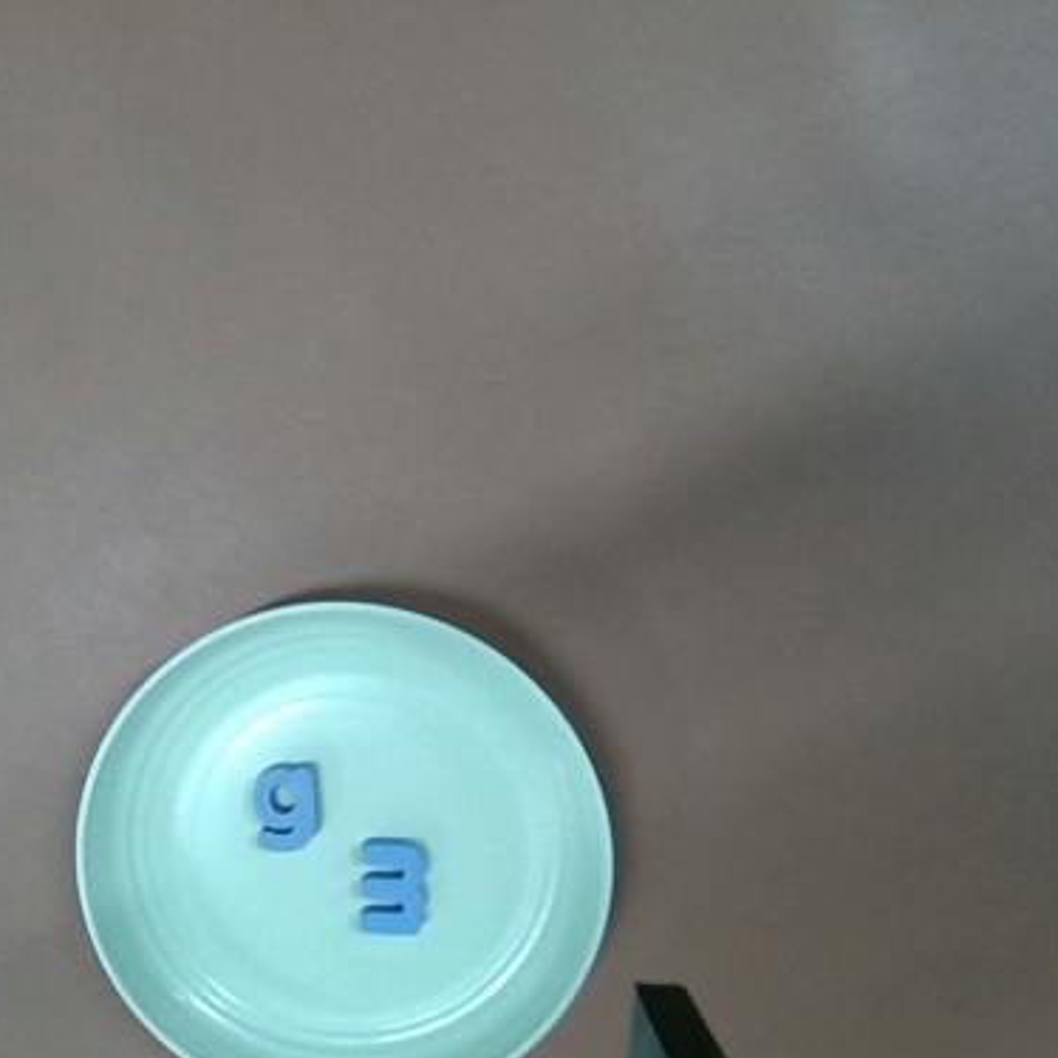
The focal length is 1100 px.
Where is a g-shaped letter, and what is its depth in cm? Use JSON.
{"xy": [284, 804], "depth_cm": 42.7}
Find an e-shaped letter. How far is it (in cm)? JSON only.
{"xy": [397, 881], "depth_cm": 42.3}
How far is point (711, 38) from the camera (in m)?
0.383
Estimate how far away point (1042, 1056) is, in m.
0.429
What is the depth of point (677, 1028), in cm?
13.5
